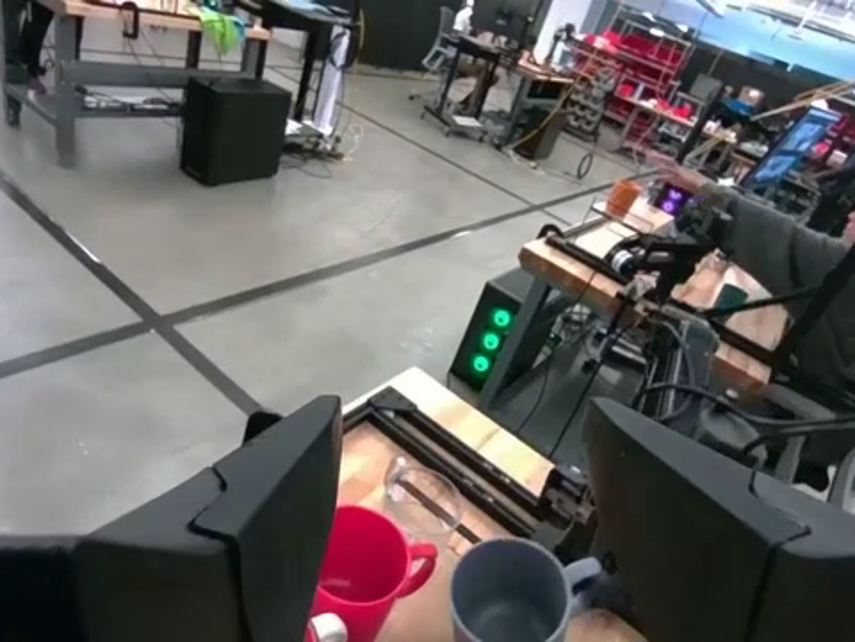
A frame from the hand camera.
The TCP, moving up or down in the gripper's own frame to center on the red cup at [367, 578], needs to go 30.5 cm down.
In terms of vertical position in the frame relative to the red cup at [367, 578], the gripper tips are further up.
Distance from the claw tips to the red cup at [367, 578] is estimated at 41.9 cm.
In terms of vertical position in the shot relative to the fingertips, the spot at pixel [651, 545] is further down.
